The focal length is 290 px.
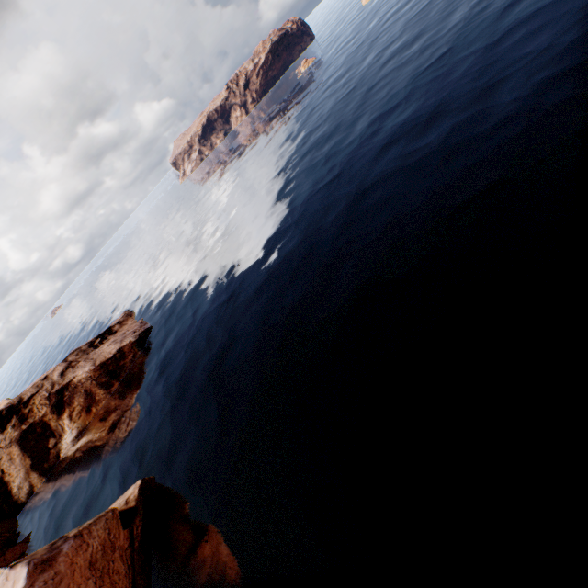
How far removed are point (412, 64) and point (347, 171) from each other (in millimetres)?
20724

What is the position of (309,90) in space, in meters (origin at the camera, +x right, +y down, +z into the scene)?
(4.03, -54.08, 78.12)

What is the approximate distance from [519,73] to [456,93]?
18.2 ft

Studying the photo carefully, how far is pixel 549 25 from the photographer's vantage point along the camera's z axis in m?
25.1

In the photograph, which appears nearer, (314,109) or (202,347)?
(202,347)

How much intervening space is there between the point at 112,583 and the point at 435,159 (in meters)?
36.0

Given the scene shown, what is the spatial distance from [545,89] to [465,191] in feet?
31.7

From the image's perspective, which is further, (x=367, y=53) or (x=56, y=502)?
(x=367, y=53)

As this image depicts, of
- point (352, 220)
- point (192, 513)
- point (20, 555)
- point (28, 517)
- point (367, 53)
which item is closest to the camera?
point (192, 513)

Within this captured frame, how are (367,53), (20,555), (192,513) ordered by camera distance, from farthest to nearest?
(367,53)
(20,555)
(192,513)

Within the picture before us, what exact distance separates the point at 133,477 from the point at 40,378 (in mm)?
30650

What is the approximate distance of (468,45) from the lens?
32.8 meters

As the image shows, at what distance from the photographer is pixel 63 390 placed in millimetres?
42969

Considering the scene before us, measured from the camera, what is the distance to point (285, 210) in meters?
40.2

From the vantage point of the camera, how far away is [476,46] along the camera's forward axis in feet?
103

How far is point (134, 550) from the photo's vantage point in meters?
18.4

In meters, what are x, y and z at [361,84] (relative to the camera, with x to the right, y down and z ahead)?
(11.65, -36.22, 50.72)

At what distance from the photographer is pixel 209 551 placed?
17.3 m

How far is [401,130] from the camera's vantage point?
104ft

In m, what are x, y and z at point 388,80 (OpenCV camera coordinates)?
(13.83, -31.38, 43.19)

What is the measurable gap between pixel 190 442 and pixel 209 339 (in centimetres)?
1126

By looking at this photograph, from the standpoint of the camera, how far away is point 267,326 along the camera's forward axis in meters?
26.8

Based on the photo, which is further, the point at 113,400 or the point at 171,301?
the point at 171,301
